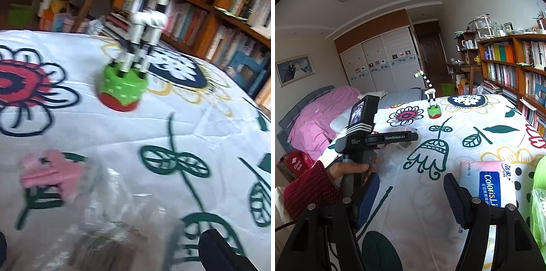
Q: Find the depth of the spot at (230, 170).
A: 225 millimeters
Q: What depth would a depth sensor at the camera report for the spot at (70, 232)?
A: 120 millimeters
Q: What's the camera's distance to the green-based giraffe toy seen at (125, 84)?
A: 209 millimeters
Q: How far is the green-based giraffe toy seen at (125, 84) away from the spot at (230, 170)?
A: 132 millimeters
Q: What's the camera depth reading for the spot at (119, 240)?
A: 129 millimeters
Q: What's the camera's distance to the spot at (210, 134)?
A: 256 millimeters
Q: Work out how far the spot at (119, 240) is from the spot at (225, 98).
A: 308 millimeters
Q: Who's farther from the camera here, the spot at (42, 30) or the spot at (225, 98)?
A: the spot at (42, 30)
